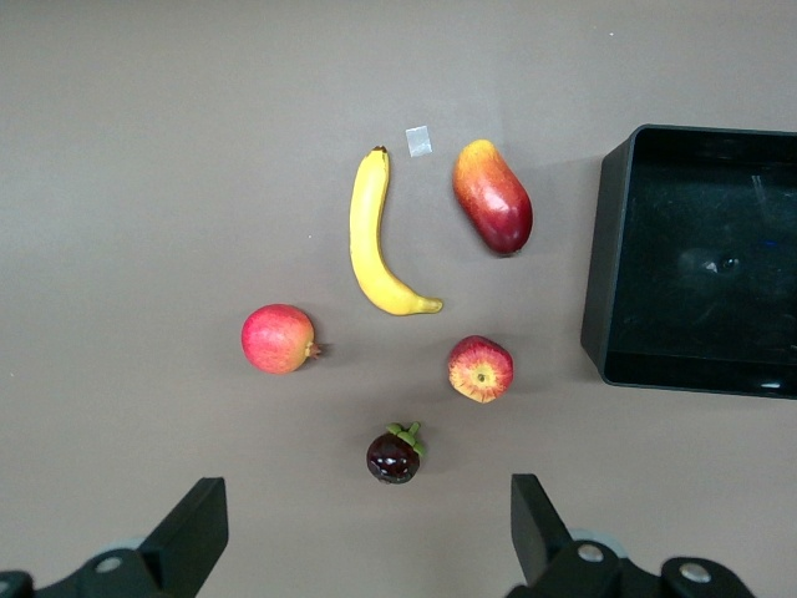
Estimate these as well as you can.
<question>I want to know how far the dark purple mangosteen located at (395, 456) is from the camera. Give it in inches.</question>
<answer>21.2 in</answer>
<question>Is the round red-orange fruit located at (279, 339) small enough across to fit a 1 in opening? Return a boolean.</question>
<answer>False</answer>
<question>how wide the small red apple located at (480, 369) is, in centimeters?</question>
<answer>7.1 cm</answer>
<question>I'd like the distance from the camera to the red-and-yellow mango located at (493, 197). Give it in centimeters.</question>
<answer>48.5 cm</answer>
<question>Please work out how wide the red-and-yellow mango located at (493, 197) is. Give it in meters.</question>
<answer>0.063 m</answer>
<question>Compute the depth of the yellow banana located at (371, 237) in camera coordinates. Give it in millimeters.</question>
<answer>528 mm</answer>
